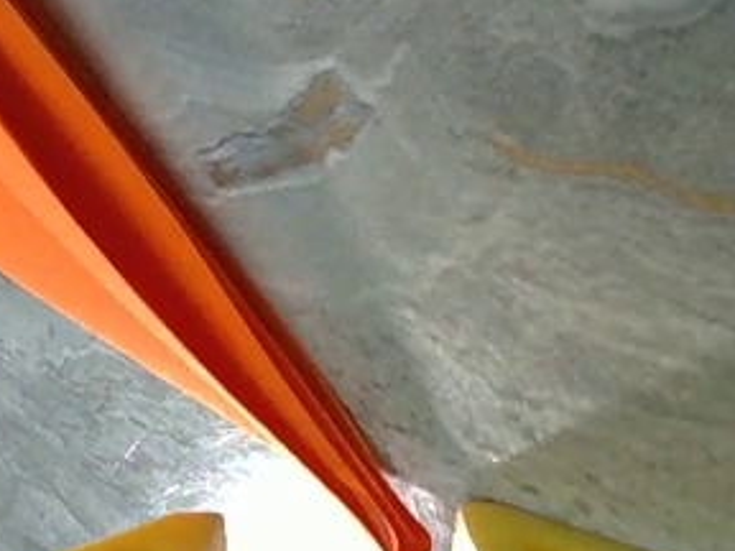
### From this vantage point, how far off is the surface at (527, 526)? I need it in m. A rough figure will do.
approx. 0.09 m

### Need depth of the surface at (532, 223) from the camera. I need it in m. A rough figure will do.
approx. 0.07 m

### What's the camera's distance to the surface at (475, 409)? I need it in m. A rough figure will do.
approx. 0.09 m

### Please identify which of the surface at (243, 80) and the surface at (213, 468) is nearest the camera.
the surface at (243, 80)

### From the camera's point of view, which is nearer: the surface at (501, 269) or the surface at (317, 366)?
the surface at (501, 269)

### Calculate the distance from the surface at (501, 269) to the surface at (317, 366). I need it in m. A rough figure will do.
approx. 0.03 m

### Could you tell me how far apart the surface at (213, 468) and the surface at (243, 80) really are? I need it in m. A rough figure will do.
approx. 0.07 m

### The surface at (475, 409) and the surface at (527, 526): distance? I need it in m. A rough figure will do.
approx. 0.01 m

